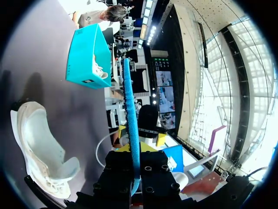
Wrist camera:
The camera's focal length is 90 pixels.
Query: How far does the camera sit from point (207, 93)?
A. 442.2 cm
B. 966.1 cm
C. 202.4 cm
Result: A. 442.2 cm
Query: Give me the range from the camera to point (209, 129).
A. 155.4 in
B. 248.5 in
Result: A. 155.4 in
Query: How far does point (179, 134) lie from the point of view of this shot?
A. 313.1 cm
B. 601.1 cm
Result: B. 601.1 cm
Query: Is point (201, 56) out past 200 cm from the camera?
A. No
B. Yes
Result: B. Yes
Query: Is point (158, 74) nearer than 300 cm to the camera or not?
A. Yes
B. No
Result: B. No
